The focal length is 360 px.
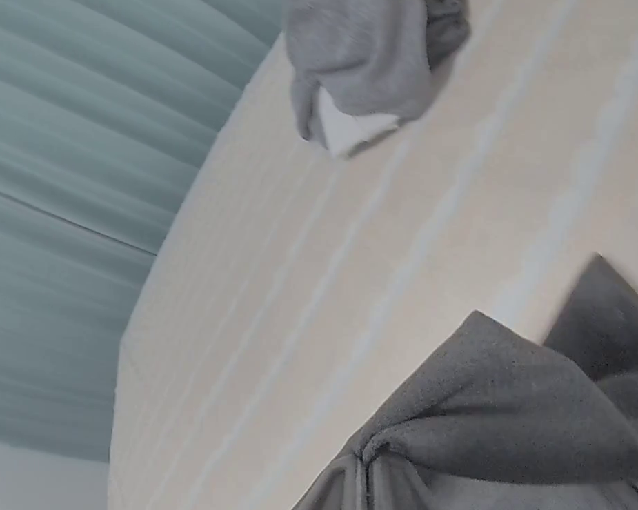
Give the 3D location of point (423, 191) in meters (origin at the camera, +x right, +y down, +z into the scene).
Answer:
(0.076, -0.047, 0.253)

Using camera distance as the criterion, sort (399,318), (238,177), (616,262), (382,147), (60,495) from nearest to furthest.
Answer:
(616,262) → (399,318) → (382,147) → (238,177) → (60,495)

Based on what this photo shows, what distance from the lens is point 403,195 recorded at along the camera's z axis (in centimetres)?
26.8

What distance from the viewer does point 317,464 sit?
0.772 feet

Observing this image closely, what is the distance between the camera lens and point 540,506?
11.0 cm

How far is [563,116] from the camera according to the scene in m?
0.175

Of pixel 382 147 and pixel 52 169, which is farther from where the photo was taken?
pixel 52 169

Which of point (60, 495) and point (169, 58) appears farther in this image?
point (60, 495)

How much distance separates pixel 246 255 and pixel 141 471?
0.518 meters

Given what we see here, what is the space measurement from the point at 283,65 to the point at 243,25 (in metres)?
0.726

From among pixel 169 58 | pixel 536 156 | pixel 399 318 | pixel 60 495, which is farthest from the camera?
pixel 60 495

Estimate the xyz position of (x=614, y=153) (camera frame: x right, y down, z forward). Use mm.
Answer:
(150, -55, 144)

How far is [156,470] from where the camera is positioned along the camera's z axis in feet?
1.753

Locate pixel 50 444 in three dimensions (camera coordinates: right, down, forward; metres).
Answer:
(-1.847, 1.232, 1.923)

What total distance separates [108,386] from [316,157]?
214.1 cm

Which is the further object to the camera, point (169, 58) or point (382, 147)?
point (169, 58)

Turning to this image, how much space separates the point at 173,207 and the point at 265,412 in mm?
1406

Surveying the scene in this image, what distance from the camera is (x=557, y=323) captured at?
0.442ft

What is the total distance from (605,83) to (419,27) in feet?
0.503

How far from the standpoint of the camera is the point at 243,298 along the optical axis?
0.452 meters

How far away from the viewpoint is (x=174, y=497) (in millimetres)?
438

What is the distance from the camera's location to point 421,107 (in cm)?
27.6

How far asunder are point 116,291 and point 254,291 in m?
1.517
